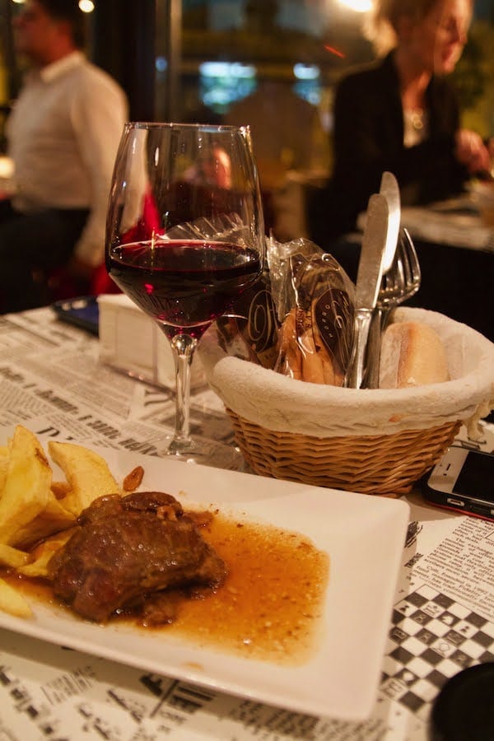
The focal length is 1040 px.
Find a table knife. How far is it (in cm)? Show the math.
Pixel: (387, 263)
Opposite edges: (370, 388), (393, 175)
Size in the image = sqrt((393 - 370)**2 + (388 - 175)**2) = 214 px
Real size ~ 14.9 cm
Distance from the camera = focal length * real size / size in the image = 1040 * 14.9 / 214 = 72.4 cm
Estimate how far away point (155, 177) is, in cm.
62.6
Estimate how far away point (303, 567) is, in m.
0.557
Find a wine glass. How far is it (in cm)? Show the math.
Pixel: (185, 238)
Opposite edges: (183, 124), (188, 460)
Size in the image = sqrt((188 - 183)**2 + (460 - 124)**2) = 336 px
Real size ~ 20.2 cm
Distance from the camera = focal length * real size / size in the image = 1040 * 20.2 / 336 = 62.5 cm
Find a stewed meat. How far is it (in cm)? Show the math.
Pixel: (131, 554)
Opposite edges: (50, 577), (202, 536)
Size in the image = sqrt((202 - 50)**2 + (577 - 536)**2) = 157 px
Real size ~ 7.9 cm
Distance from the camera = focal length * real size / size in the image = 1040 * 7.9 / 157 = 52.3 cm
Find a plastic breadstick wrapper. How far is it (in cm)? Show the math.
Pixel: (313, 313)
Opposite edges: (303, 240), (323, 382)
Size in the image = sqrt((323 - 303)**2 + (382 - 240)**2) = 143 px
Real size ~ 8.9 cm
Distance from the camera = focal length * real size / size in the image = 1040 * 8.9 / 143 = 64.7 cm
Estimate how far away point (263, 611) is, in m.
0.530
